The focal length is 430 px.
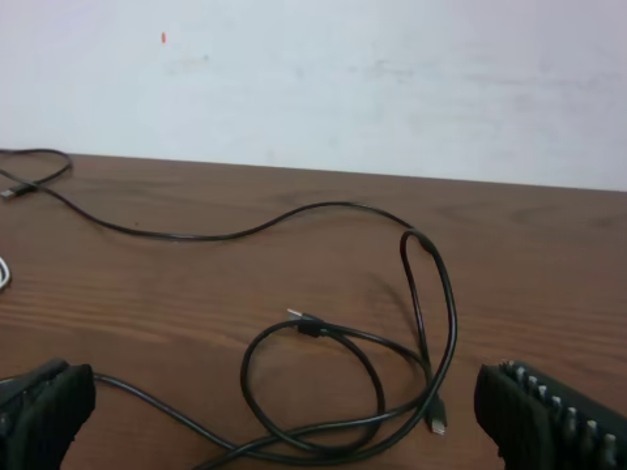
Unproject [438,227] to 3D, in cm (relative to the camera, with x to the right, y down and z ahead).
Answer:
(14.4, -0.8, 50.4)

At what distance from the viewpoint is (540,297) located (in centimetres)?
40.7

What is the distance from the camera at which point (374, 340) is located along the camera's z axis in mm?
337

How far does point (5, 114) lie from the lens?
23.04 inches

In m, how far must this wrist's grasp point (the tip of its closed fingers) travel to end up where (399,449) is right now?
0.203

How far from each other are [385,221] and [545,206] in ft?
0.754

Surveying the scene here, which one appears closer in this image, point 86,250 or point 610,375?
point 610,375

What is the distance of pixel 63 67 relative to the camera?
55.1 centimetres

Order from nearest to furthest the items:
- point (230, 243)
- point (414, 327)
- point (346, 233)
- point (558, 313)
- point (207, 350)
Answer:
point (207, 350), point (414, 327), point (558, 313), point (230, 243), point (346, 233)

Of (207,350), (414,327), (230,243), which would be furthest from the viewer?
(230,243)

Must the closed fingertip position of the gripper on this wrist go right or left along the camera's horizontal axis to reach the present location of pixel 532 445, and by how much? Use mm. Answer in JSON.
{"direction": "right", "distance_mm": 49}

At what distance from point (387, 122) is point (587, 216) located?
0.282 m

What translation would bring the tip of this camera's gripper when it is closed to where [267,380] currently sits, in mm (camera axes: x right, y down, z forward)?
(-26, 69, 203)

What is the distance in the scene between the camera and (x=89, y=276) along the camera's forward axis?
0.378 metres

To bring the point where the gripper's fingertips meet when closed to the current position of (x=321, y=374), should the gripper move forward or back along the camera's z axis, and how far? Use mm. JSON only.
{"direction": "forward", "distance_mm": 212}

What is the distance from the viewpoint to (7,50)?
54.1 centimetres

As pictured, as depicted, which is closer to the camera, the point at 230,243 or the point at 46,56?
the point at 230,243

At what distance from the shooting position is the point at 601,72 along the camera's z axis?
0.553m

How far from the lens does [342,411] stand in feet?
0.926

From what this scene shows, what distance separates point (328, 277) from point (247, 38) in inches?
13.05

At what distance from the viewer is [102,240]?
42.7cm

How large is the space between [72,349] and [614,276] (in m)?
0.506

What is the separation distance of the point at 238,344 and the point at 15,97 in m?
0.523

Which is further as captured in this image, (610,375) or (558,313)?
(558,313)

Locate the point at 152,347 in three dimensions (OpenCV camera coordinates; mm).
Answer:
(-122, 85, 312)

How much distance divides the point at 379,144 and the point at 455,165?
11.4cm

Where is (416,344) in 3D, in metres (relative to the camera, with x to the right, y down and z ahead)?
(0.081, 0.086, 0.341)
